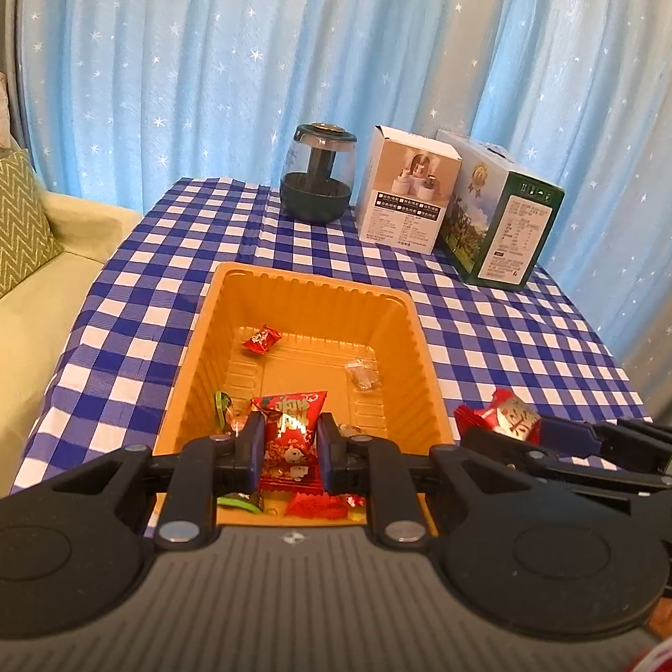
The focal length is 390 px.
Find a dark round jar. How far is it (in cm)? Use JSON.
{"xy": [316, 181], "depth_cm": 62.4}
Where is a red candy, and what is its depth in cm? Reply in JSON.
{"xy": [261, 339], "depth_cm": 38.4}
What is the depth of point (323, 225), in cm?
64.9
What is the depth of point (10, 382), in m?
0.666
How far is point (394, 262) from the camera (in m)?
0.589
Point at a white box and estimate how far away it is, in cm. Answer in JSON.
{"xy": [409, 191], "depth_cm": 57.0}
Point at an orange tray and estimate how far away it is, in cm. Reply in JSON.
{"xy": [313, 289], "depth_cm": 40.2}
